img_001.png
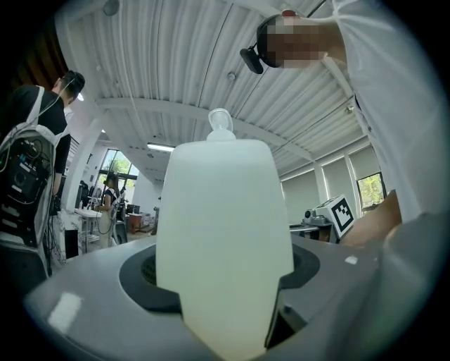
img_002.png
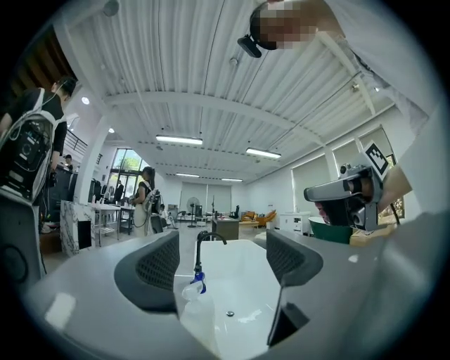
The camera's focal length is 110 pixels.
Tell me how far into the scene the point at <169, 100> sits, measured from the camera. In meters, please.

1.48

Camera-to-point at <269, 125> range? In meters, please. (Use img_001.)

2.02

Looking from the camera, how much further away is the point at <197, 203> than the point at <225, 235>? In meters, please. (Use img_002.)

3.35

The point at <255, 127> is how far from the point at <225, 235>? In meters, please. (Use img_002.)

2.62

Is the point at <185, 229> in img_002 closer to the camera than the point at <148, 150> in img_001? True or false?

false

